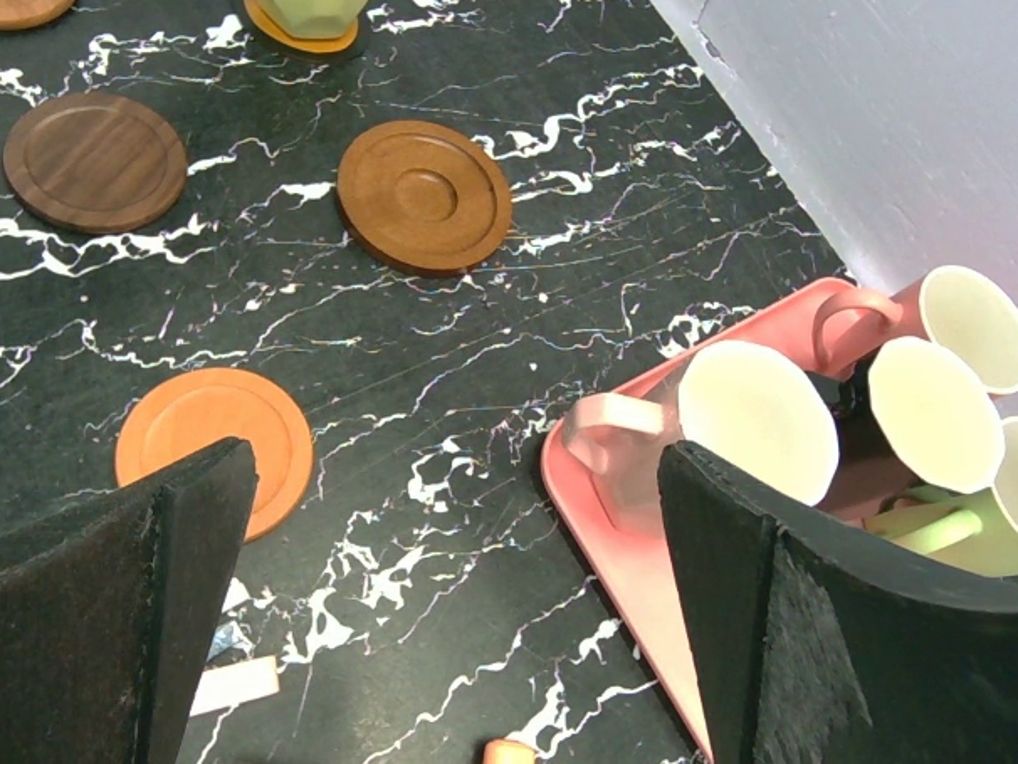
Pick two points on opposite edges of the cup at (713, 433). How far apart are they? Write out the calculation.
Physical size ≈ 11.9 cm
Edge pixels: (579, 461), (826, 410)
Size in the image = √((826 - 579)² + (461 - 410)²) = 252 px
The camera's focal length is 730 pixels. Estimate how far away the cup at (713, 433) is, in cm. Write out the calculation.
Depth = focal length × physical size / size in the image = 730 × 11.9 / 252 = 34.5 cm
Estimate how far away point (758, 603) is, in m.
0.097
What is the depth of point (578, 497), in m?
0.406
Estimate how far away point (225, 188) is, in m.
0.416
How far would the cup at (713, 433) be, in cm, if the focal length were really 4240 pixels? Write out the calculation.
Depth = focal length × physical size / size in the image = 4240 × 11.9 / 252 = 200.2 cm
